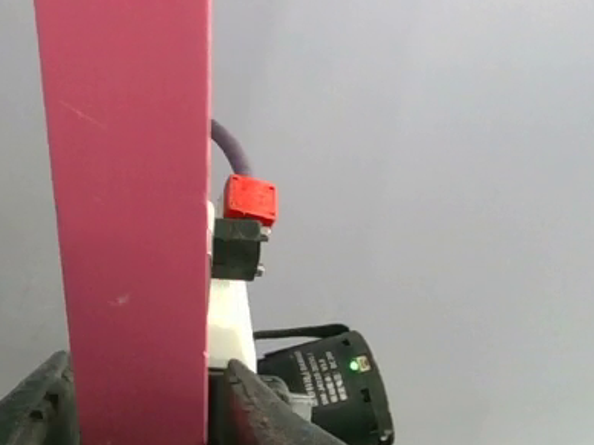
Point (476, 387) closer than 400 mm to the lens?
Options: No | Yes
No
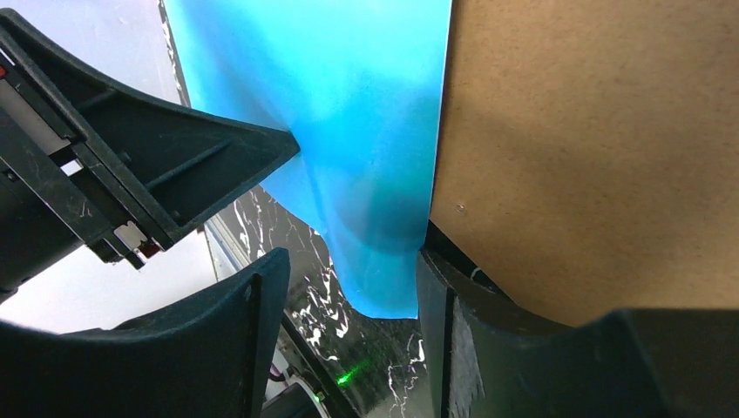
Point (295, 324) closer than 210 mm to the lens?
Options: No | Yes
No
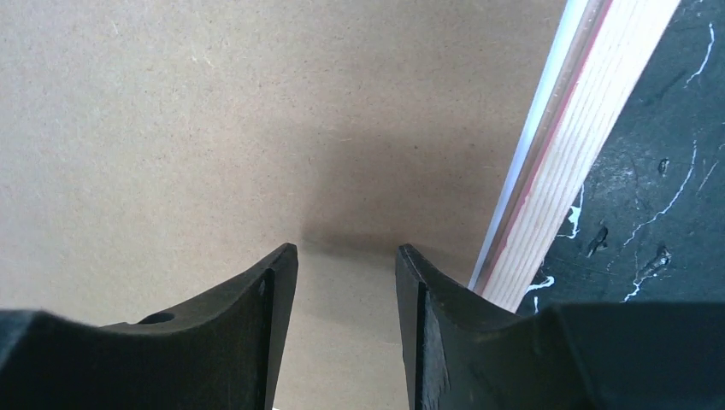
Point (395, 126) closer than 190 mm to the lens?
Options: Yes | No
Yes
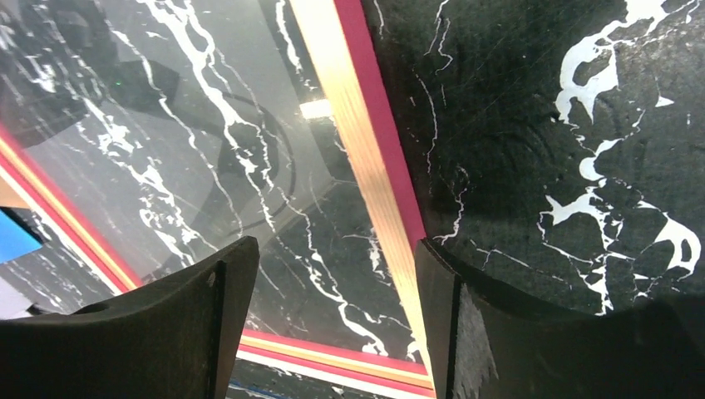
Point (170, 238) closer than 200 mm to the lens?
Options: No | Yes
No
